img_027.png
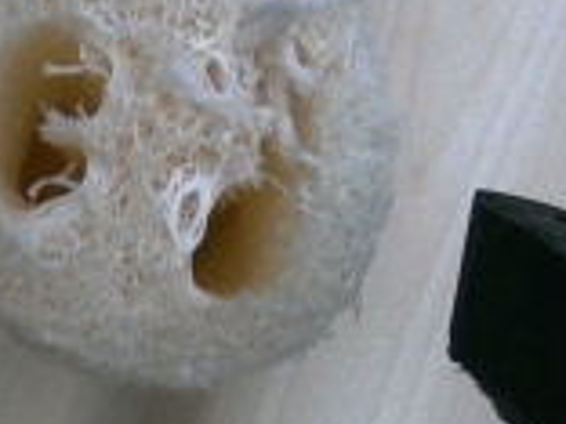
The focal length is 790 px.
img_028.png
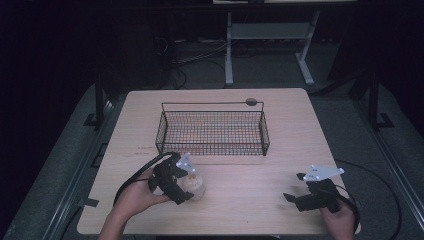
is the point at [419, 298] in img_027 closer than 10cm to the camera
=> No.
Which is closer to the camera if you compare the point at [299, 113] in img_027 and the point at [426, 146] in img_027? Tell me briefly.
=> Closer: the point at [299, 113] in img_027
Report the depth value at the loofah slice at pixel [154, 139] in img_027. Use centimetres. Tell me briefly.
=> I'd estimate 9.6cm.
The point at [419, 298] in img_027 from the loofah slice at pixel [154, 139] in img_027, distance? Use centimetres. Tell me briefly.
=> Somewhere around 9.9cm.
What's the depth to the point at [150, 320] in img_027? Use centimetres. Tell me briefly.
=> Somewhere near 9.7cm.
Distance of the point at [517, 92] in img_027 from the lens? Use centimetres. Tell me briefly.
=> Roughly 19.0cm.
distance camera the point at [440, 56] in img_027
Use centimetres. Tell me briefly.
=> 18.7cm.
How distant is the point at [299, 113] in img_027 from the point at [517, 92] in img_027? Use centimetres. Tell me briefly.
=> About 10.6cm apart.
